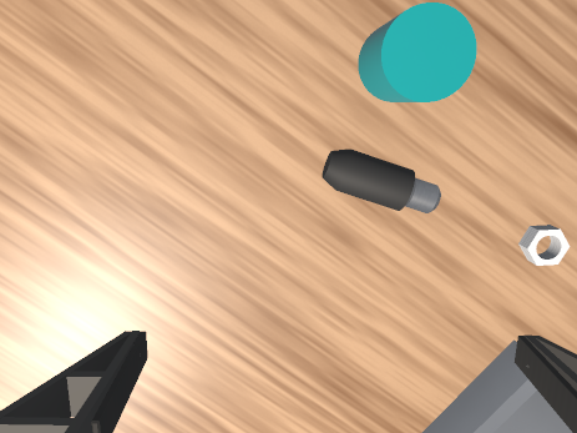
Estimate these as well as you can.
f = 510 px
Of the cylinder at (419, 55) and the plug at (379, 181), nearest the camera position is the cylinder.
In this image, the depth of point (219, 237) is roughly 227 mm.
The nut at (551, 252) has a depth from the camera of 231 mm.
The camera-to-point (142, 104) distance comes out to 213 mm.
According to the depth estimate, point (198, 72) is 212 mm from the camera.
